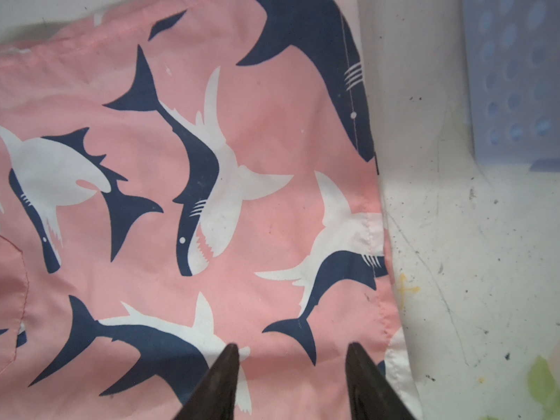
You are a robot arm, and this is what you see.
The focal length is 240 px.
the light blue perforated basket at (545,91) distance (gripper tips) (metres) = 0.154
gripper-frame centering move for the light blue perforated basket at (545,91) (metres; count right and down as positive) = [0.113, -0.089]
